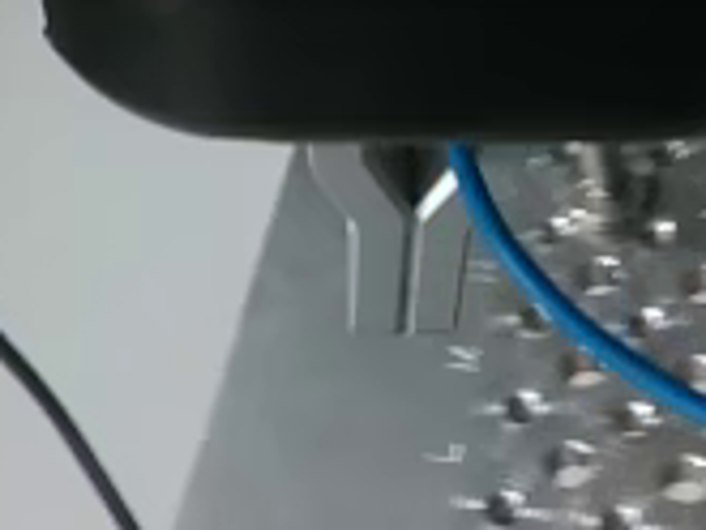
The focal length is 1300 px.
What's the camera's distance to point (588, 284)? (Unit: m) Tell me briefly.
The depth is 0.26 meters.

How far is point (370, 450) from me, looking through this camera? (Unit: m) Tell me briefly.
Somewhere near 0.25 meters.

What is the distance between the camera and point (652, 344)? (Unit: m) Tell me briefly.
Somewhere near 0.24 meters.

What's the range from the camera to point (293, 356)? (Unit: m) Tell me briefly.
It's about 0.26 meters away.

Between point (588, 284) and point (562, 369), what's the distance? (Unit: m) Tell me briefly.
Looks like 0.02 meters.

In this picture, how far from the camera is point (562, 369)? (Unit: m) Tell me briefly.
About 0.24 meters from the camera.

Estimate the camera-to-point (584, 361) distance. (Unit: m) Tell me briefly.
The depth is 0.25 meters.

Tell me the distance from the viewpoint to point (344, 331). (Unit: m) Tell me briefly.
It's roughly 0.26 meters from the lens.

